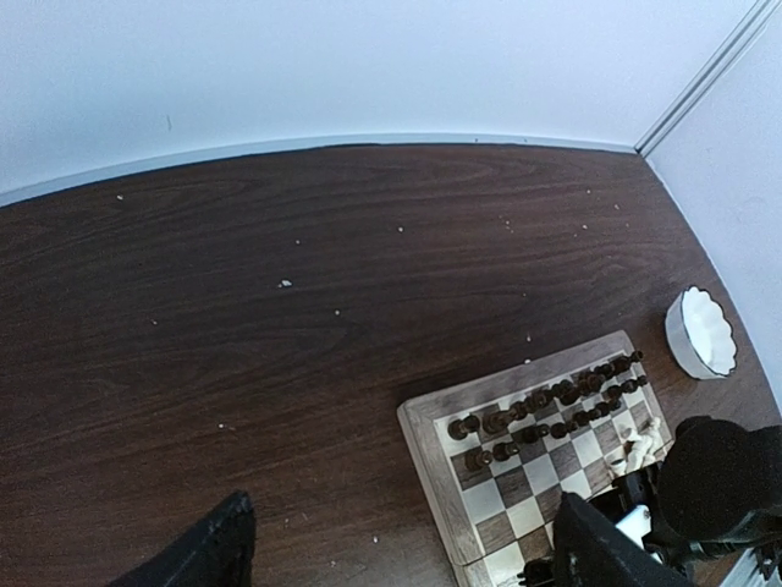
With respect to the fingers, the pawn at pixel 466,427 is located on the right.
Compared with the jaws, the board at pixel 493,513 is off to the right.
Projected onto the approach axis, the distance from the fingertips to the pawn at pixel 466,427 comes to 173 mm.
